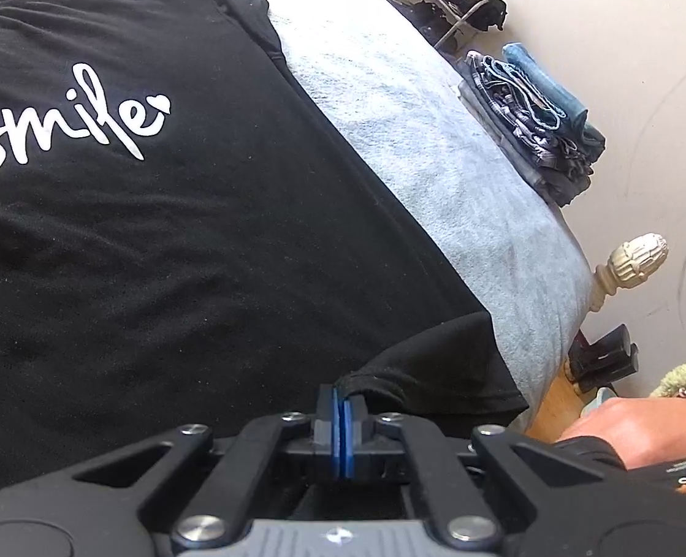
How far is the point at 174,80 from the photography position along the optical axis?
0.275 m

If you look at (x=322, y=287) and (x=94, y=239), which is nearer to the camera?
(x=94, y=239)

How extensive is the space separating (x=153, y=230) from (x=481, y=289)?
0.280 m

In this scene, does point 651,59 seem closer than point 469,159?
No

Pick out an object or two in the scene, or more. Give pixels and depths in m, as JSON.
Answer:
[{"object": "black T-shirt", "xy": [100, 249], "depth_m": 0.184}, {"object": "grey bed cover", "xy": [431, 156], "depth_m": 0.467}, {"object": "bedpost knob", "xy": [634, 261], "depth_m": 0.720}]

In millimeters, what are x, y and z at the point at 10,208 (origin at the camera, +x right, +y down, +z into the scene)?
(-146, -32, 162)

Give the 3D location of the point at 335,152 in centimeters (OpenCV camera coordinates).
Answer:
(-0.6, -9.5, 33.4)

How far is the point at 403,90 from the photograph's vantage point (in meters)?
0.539

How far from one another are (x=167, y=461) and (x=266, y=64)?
0.348 meters

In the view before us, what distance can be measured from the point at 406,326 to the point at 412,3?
164.4cm

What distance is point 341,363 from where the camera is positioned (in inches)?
9.35

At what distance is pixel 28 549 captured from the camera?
0.045m

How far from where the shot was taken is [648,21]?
1141 mm

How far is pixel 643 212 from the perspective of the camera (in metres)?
1.401

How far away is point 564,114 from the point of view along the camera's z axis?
0.599 metres

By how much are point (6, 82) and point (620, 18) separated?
5.720ft

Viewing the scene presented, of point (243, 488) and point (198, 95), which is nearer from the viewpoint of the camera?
point (243, 488)

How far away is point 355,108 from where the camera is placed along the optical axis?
0.421 meters
